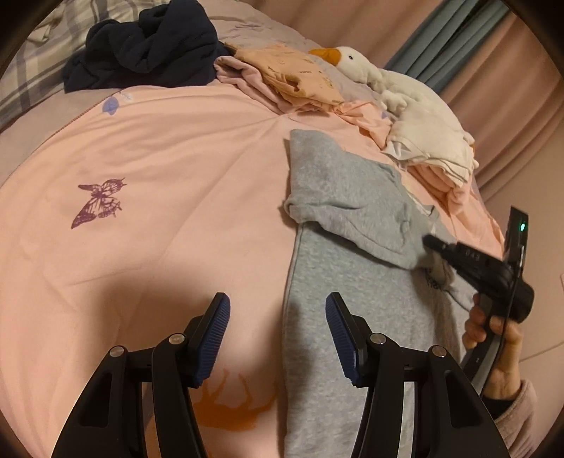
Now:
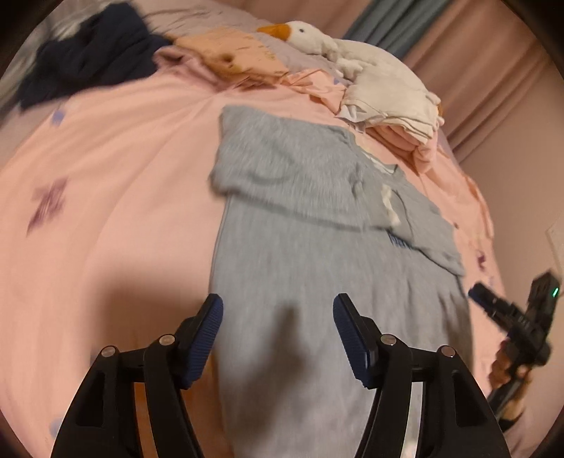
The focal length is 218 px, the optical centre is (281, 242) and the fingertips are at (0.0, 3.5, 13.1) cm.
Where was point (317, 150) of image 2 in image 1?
[369, 187]
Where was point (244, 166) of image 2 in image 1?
[316, 196]
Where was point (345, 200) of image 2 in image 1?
[395, 240]
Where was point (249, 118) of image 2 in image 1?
[317, 148]
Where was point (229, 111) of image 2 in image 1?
[298, 137]
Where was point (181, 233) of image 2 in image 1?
[256, 256]
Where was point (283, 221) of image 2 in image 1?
[345, 254]
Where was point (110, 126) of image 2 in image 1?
[173, 128]
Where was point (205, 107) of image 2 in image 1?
[272, 129]
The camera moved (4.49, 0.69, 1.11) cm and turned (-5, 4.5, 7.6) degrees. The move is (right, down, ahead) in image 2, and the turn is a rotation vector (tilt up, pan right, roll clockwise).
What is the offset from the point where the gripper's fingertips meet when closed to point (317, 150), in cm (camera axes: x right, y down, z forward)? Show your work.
Match in image 1: (369, 187)
Lens distortion: too large to triangulate
Estimated depth ≈ 28.2 cm
Right of the camera ≈ 5.1 cm
Down from the camera ≈ -12.7 cm
Offset = (right, down, depth) - fingertips = (5.1, -12.7, 28.2) - (0.0, 3.5, 13.1) = (5.1, -16.2, 15.1) cm
Would the fingertips close on that exact spot? no
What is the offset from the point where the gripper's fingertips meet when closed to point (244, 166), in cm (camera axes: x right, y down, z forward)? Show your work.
Match in image 1: (316, 196)
Lens distortion: small
Without the rotation = (316, 196) rotated by (5, -4.5, -7.6) degrees = (292, 173)
Disparity in x = 292 - 244 = 48 px
Pixels from centre = 292 - 281 = 11 px
Depth = (focal length × move right - pixels from centre × move ahead) / disparity = (218 × 4.49 - 11 × 1.11) / 48 = (978.82 - 12.21) / 48 = 966.61 / 48 = 20.1 cm
Right of the camera ≈ -3.6 cm
Down from the camera ≈ -7.3 cm
Offset = (right, down, depth) - fingertips = (-3.6, -7.3, 20.1) - (0.0, 3.5, 13.1) = (-3.6, -10.8, 7.0) cm
Would the fingertips close on that exact spot? no
